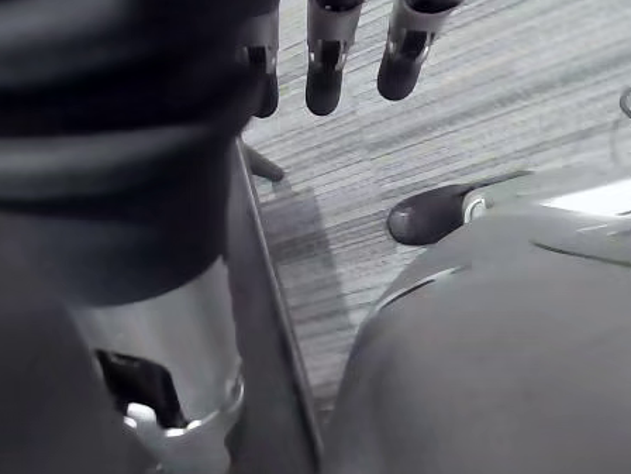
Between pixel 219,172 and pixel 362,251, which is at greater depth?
pixel 362,251

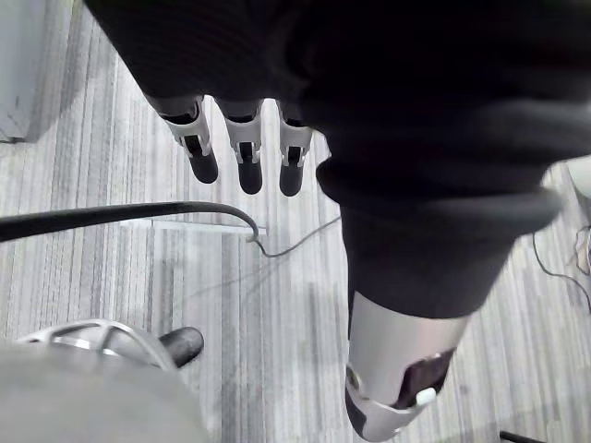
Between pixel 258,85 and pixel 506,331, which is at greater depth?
pixel 506,331

